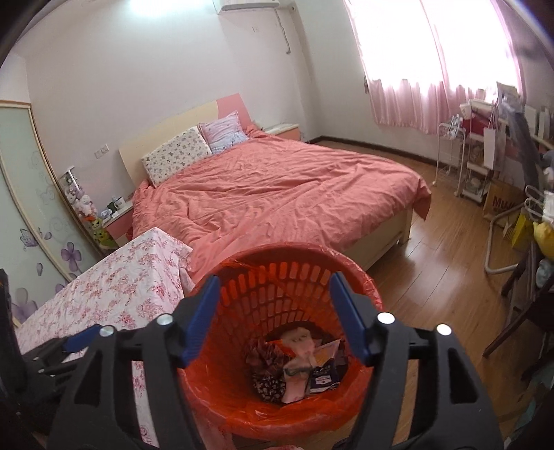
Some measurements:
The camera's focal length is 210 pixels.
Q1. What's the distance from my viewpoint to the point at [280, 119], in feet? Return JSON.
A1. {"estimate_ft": 8.4}

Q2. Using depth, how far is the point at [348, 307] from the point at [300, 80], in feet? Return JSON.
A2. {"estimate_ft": 10.4}

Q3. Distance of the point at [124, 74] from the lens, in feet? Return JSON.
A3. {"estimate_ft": 4.5}

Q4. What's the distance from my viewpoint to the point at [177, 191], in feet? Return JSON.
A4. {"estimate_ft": 5.0}

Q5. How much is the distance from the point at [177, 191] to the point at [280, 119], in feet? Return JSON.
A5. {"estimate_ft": 5.8}

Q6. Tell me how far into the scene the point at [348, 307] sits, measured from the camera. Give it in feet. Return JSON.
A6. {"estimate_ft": 0.3}

